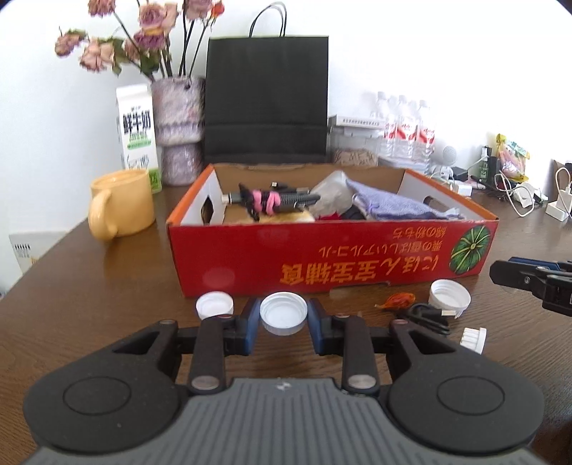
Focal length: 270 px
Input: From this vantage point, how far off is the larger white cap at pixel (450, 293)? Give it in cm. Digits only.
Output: 21.0
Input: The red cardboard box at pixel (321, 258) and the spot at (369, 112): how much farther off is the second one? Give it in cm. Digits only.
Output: 39.4
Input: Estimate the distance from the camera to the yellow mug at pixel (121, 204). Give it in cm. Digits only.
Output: 30.9
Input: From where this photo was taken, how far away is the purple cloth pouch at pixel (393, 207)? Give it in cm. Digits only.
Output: 24.5
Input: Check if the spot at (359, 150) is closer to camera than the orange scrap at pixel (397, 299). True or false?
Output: False
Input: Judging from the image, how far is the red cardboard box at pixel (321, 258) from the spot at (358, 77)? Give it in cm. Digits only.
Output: 57.0
